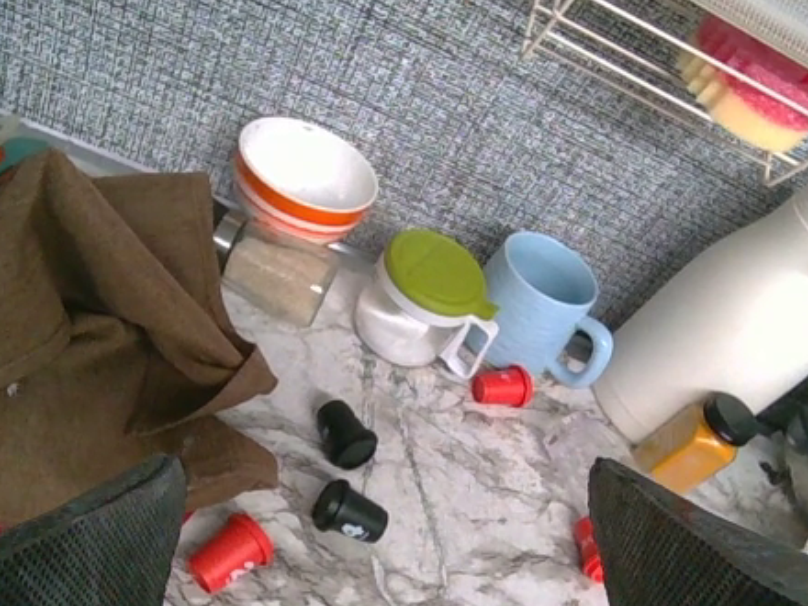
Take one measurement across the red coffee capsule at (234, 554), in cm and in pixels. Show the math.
Actual span ≈ 4.5 cm
Edges: (202, 587), (260, 529)
Apparent span = √((260 - 202)² + (587 - 529)²) = 82 px
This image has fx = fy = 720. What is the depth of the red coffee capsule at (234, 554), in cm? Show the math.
Depth = focal length × actual span / apparent span = 720 × 4.5 / 82 = 39.5 cm
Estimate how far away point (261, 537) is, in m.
0.417
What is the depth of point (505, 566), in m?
0.516
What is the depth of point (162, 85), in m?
0.588
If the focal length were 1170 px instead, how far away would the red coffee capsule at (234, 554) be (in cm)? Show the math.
Depth = focal length × actual span / apparent span = 1170 × 4.5 / 82 = 64.2 cm
